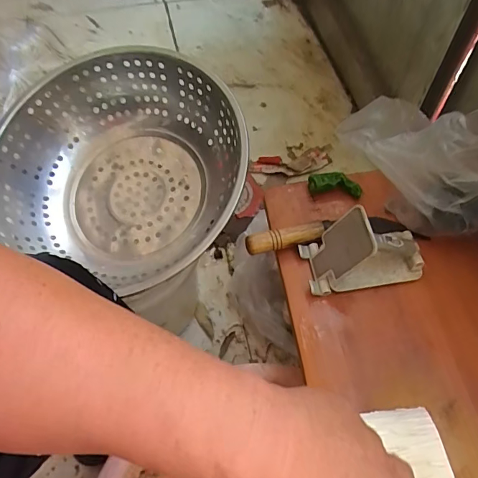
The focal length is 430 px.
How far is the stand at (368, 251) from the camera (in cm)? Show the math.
Edges: (300, 256), (413, 237)
True size ≈ 12.9 cm
Apparent size = √((413 − 300)² + (256 − 237)²) = 115 px
Distance = focal length × true size ÷ apparent size = 430 × 12.9 ÷ 115 = 48.2 cm
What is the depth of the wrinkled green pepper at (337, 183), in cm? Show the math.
Edges: (307, 183), (361, 187)
True size ≈ 7.2 cm
Apparent size = √((361 − 307)² + (187 − 183)²) = 54 px
Distance = focal length × true size ÷ apparent size = 430 × 7.2 ÷ 54 = 57.3 cm
